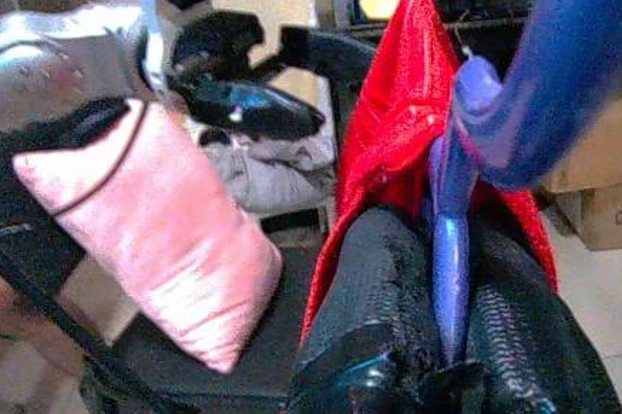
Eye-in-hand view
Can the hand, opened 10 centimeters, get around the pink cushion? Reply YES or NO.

NO.

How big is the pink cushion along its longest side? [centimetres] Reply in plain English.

It's 33.0 centimeters long.

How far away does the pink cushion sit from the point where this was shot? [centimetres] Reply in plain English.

It's 78.0 centimeters away.

